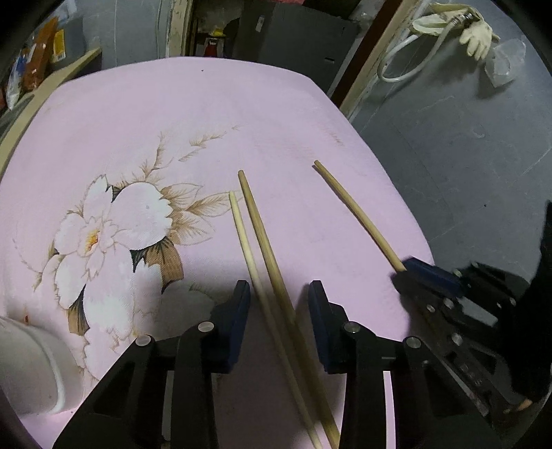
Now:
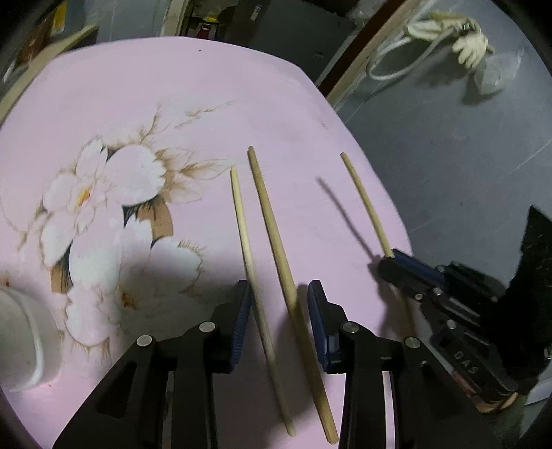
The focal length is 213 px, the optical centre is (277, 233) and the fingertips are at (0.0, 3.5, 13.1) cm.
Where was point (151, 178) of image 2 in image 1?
[158, 219]
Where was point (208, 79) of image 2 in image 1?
[212, 103]
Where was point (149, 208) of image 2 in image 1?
[157, 251]
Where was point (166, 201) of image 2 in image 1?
[174, 243]
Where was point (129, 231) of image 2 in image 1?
[139, 276]
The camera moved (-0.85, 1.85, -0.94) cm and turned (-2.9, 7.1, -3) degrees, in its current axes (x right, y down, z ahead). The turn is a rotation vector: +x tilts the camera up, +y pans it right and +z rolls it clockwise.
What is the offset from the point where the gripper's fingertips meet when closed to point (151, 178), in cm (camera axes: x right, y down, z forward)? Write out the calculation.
Same point in image 1: (158, 219)
Lens distortion: too large to triangulate
Depth by eye ≈ 13.1 cm
Right of the camera ≈ -9.1 cm
Down from the camera ≈ -4.0 cm
From the fingertips = (right, down, depth) - fingertips = (-9.1, -4.0, 13.1) - (0.0, 3.5, 13.1) = (-9.1, -7.5, 0.0) cm
Between the fingers? no
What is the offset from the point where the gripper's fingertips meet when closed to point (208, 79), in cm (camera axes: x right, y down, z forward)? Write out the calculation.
Same point in image 1: (212, 103)
Lens distortion: too large to triangulate
Depth by eye ≈ 19.2 cm
Right of the camera ≈ -8.1 cm
Down from the camera ≈ -18.0 cm
From the fingertips = (right, down, depth) - fingertips = (-8.1, -18.0, 19.2) - (0.0, 3.5, 13.1) = (-8.1, -21.5, 6.1) cm
Between the fingers? no
